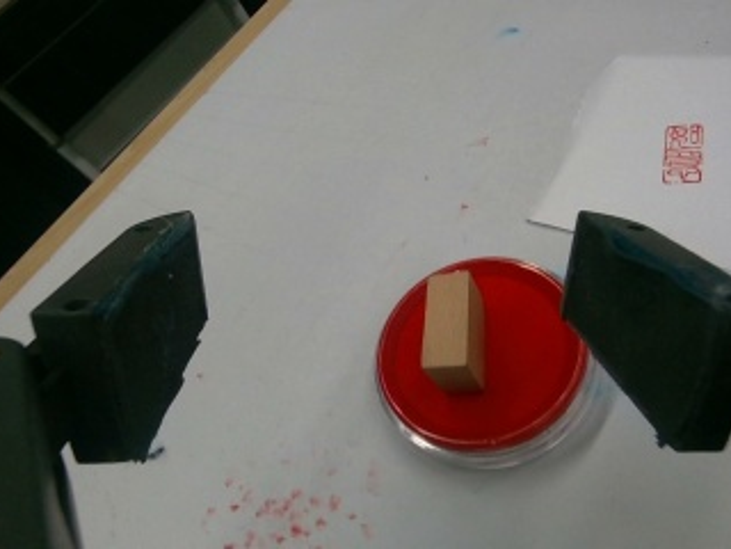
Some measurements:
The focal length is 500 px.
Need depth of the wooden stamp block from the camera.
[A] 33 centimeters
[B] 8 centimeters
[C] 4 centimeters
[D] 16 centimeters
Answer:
[D] 16 centimeters
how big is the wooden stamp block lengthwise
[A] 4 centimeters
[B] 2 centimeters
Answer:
[A] 4 centimeters
